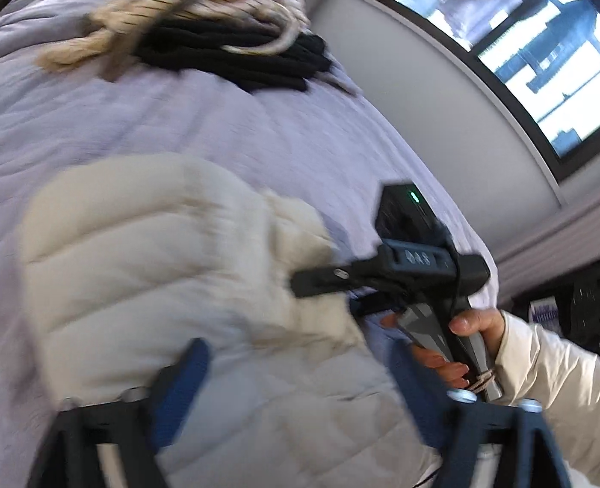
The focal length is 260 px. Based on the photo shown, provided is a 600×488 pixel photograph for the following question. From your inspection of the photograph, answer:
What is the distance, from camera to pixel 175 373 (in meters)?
0.075

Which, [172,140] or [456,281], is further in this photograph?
[172,140]

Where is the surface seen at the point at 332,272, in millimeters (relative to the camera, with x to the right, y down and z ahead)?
(22, 19, 172)

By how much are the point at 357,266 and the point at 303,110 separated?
1.329 feet

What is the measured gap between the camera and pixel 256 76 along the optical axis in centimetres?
42.9

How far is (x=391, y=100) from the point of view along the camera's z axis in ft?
3.320

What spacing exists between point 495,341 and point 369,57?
1.255 m

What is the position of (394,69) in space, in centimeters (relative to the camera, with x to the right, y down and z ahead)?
(41.6, -79.0, 94.1)

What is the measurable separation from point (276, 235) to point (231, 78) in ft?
1.272

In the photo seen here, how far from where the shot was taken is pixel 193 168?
0.546 feet

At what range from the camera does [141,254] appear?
0.413ft

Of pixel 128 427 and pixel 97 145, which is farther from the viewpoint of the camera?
pixel 97 145

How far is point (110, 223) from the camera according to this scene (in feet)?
0.418

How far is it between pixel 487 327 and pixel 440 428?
15.5cm

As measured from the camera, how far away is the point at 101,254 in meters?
0.113

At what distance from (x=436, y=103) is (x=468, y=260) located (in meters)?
1.057

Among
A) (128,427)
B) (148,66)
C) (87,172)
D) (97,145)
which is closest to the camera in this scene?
(128,427)

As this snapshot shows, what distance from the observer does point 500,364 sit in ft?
0.541

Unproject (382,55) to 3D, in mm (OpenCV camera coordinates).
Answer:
(370, -871, 933)

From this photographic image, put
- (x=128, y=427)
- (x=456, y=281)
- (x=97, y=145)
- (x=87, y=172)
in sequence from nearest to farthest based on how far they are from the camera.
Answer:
(x=128, y=427)
(x=87, y=172)
(x=456, y=281)
(x=97, y=145)

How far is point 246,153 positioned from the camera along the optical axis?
1.079 ft

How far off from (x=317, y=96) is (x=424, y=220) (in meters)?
0.447

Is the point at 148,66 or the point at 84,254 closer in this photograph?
the point at 84,254
